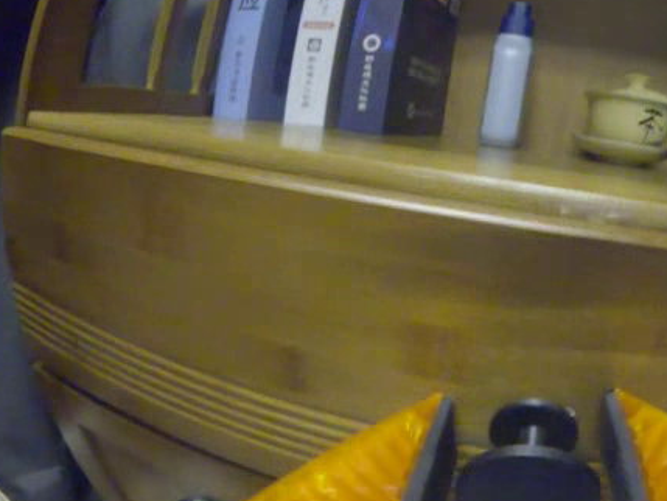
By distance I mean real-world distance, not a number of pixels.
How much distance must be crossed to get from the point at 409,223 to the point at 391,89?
9.30 inches

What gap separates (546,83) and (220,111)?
0.309 metres

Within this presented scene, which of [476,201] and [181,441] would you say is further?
[181,441]

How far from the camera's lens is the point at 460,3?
1.435 ft

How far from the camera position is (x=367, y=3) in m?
0.330

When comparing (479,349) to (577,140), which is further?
(577,140)

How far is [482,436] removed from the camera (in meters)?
0.149

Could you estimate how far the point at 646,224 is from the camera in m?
0.124

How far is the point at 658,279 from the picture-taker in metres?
0.118

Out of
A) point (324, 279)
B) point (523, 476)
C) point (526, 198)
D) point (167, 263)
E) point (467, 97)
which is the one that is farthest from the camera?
point (467, 97)

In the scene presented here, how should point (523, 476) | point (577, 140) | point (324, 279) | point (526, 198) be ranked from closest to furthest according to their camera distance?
point (523, 476), point (526, 198), point (324, 279), point (577, 140)

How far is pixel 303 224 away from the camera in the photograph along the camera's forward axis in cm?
15.6

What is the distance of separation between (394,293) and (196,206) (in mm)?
76

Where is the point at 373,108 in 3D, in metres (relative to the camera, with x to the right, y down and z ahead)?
(0.025, -0.114, 0.348)

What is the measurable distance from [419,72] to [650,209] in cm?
30.4

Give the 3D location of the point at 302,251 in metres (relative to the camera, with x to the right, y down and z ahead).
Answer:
(-0.010, 0.000, 0.158)

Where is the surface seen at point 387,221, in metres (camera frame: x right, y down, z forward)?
(0.016, -0.009, 0.145)

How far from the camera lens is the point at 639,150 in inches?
12.62

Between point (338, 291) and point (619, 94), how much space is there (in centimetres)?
29.9

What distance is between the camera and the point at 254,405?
18.4 cm

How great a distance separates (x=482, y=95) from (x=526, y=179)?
1.188 feet

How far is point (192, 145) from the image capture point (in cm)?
18.5

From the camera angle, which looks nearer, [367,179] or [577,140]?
[367,179]
